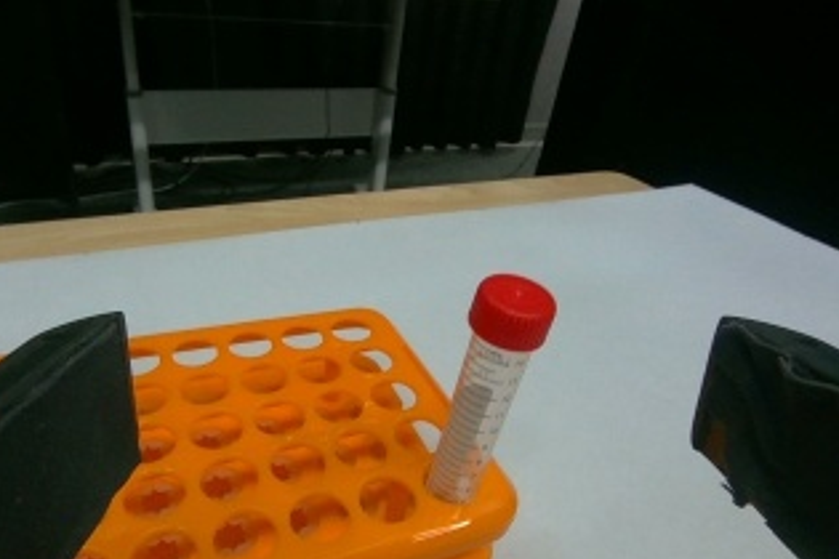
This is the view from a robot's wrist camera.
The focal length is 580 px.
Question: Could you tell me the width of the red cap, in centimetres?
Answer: About 2.0 centimetres, judging by the image.

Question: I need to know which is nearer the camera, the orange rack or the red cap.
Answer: The red cap.

